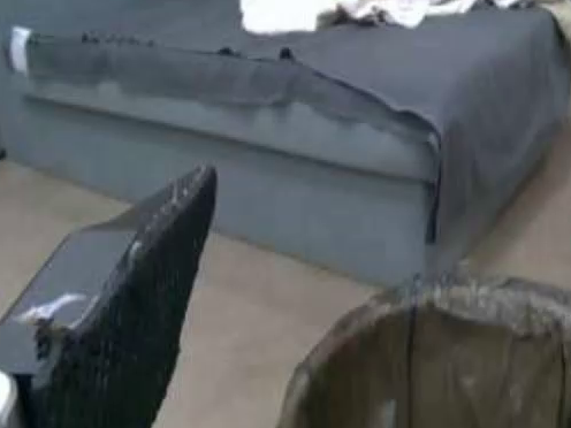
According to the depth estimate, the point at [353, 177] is 88 centimeters from the camera.
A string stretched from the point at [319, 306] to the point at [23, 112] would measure 103 centimeters.
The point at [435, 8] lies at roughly 108 centimeters from the camera.
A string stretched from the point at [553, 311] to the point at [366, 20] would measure 73 centimeters.
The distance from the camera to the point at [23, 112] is 160 centimeters.
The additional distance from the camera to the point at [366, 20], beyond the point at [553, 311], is 65 centimeters.
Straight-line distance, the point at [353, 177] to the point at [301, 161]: 11 centimeters.
